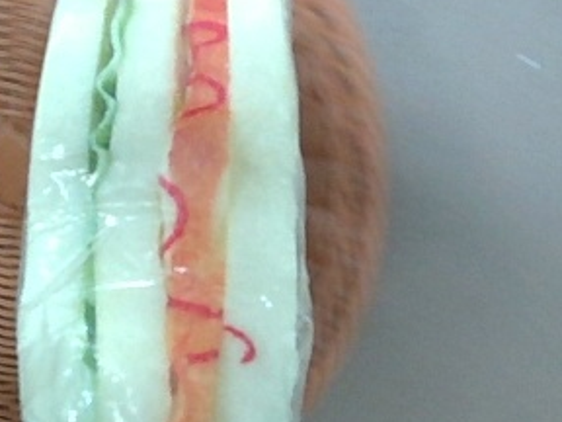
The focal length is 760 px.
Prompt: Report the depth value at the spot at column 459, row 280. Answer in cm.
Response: 33.2 cm

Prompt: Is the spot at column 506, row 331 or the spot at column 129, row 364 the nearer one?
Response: The spot at column 129, row 364

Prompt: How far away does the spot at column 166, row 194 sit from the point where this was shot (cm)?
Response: 12.7 cm

